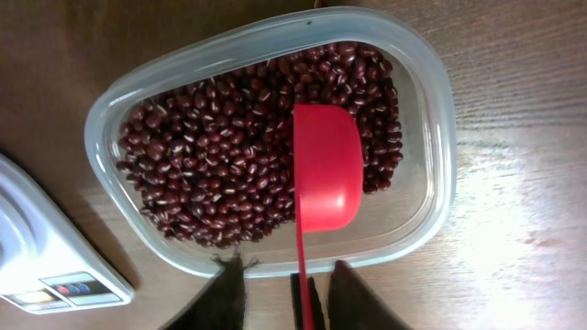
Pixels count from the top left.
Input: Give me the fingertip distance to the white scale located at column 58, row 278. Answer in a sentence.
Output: The distance from the fingertips to the white scale located at column 58, row 278 is 310 mm.
